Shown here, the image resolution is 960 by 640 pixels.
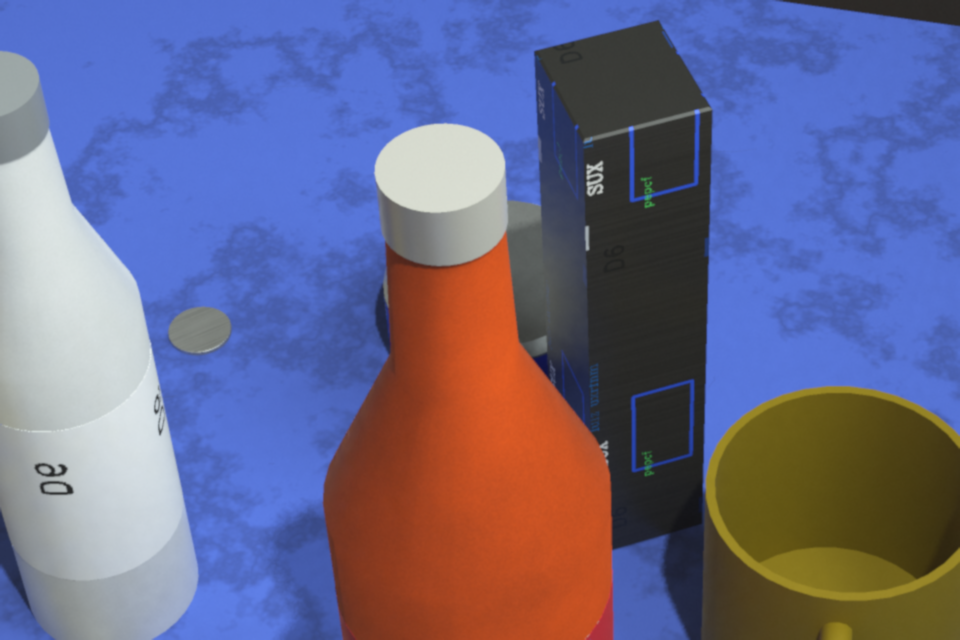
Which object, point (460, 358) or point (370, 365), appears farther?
point (370, 365)

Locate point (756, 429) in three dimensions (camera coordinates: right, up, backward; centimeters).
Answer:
(9.0, -3.6, -79.9)

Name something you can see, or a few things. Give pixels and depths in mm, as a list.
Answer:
- bottle (463, 433): 602 mm

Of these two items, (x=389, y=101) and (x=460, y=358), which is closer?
(x=460, y=358)

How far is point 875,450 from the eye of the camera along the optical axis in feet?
2.67

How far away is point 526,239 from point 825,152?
150 millimetres

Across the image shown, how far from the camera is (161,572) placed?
832 millimetres

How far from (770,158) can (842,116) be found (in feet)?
0.13

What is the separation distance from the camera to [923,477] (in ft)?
2.65

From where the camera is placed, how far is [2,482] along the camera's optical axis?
2.607 ft

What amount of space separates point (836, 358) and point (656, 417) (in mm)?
128

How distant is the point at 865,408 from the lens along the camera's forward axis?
80.2 cm

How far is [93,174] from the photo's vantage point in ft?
3.33

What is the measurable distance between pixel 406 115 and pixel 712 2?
14.9 centimetres

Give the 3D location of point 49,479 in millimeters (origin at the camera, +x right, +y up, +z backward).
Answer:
(-137, -51, -780)

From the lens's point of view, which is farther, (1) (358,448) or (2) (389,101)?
(2) (389,101)

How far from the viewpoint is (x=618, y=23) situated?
1.07 metres

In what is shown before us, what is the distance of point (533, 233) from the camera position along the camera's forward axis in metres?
0.93
